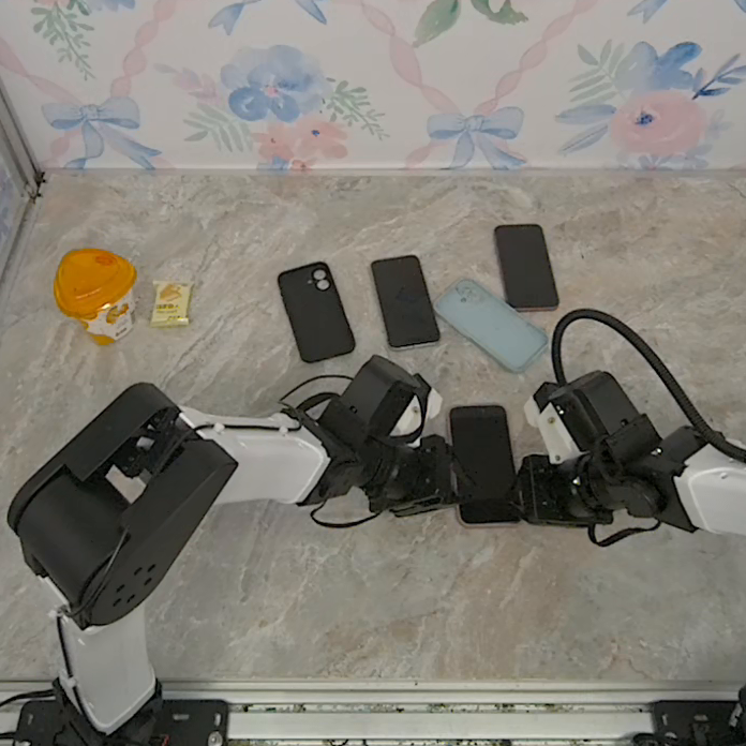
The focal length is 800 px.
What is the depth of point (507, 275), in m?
1.106
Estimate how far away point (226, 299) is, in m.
1.091
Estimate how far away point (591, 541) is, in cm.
77.2
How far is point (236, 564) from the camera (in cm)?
86.8
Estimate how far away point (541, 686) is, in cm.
80.9
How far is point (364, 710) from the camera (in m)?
0.789
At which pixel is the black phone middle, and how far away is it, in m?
(407, 310), 1.091 m
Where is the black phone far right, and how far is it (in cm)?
(528, 283), 109.7 cm
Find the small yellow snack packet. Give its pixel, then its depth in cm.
(172, 299), 106.9 cm
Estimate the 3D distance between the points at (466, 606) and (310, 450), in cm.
31.0
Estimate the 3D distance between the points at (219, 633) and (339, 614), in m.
0.125
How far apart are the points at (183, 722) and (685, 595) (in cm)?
52.8
